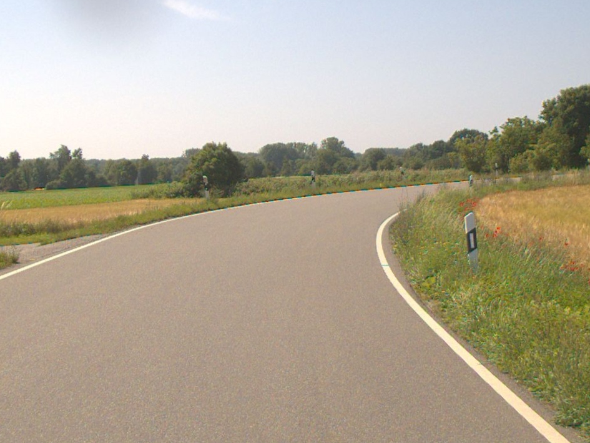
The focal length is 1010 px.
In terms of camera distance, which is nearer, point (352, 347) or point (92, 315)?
point (352, 347)

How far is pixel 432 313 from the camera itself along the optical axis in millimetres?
11362

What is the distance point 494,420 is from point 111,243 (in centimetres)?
1467

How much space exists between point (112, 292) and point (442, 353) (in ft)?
17.8

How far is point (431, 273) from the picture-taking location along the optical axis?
13.7m

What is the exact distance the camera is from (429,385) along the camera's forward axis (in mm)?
7506

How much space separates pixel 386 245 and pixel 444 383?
12.9 m

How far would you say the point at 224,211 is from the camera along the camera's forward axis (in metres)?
33.0

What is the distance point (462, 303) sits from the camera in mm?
10441

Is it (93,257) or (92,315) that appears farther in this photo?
(93,257)

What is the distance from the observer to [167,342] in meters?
9.14

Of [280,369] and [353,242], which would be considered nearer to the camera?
[280,369]

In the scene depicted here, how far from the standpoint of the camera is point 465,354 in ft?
28.9

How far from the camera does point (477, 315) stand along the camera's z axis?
9.90 metres

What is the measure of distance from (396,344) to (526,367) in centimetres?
180

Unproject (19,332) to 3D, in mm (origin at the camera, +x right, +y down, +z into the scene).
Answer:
(-2648, 1007, 9707)

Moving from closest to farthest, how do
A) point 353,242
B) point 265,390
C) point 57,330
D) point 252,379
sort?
point 265,390
point 252,379
point 57,330
point 353,242

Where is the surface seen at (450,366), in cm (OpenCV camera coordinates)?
(126, 112, 824)

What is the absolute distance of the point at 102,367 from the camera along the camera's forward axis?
8.03m

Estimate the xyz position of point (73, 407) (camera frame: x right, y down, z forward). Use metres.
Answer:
(-1.45, 1.16, 6.68)

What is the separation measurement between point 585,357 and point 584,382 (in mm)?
251

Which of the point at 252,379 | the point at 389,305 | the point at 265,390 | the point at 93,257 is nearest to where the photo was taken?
the point at 265,390

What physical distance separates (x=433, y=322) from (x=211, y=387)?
13.0ft
